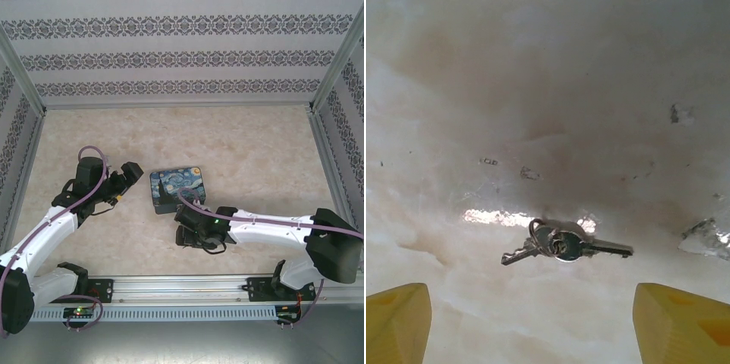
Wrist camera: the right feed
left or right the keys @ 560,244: right
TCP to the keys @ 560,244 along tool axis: 35 mm
